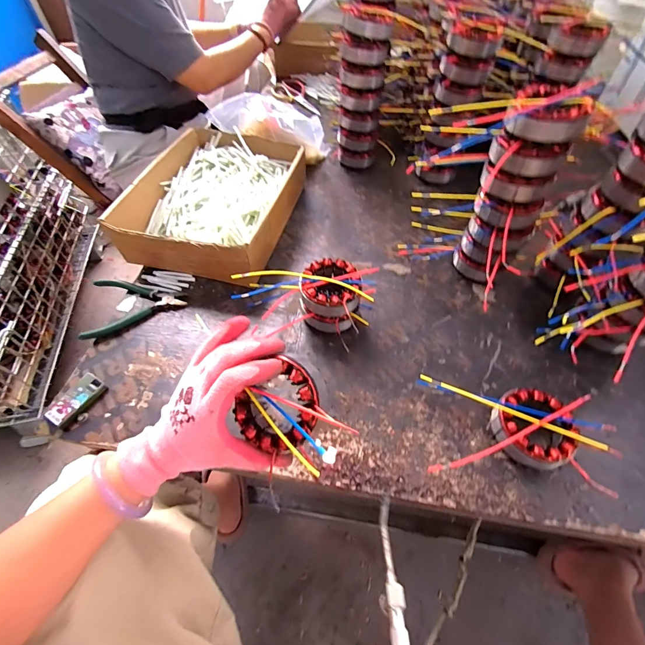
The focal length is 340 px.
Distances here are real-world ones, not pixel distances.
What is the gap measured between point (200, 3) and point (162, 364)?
1.788 meters

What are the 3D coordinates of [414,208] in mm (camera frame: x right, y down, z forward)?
(142, -174, 515)

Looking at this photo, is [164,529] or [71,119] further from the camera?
[71,119]

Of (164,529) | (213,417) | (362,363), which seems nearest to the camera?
(213,417)

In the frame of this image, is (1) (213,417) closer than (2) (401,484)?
Yes

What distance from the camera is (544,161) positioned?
15.68 inches

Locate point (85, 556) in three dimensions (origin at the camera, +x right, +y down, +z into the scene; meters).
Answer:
(-0.205, 0.203, 0.304)

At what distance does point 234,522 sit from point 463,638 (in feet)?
1.771

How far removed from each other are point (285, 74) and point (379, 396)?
1.060 metres

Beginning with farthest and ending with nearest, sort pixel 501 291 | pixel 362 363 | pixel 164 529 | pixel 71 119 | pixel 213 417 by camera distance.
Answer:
pixel 71 119
pixel 501 291
pixel 362 363
pixel 164 529
pixel 213 417

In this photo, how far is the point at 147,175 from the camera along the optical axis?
59.0 cm

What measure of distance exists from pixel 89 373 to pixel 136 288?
0.161 meters

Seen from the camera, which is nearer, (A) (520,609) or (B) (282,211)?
(B) (282,211)

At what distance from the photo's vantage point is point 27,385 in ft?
3.009

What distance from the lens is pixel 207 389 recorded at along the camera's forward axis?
0.289 meters

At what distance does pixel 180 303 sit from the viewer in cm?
53.4

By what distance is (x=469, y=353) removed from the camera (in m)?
0.493

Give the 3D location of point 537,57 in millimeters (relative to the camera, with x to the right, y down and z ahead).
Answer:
(382, -471, 594)

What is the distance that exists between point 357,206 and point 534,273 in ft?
1.131

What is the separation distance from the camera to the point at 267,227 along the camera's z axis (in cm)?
53.7

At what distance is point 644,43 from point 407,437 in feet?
3.250

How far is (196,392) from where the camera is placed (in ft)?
0.966

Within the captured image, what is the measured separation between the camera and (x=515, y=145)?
40.2 cm
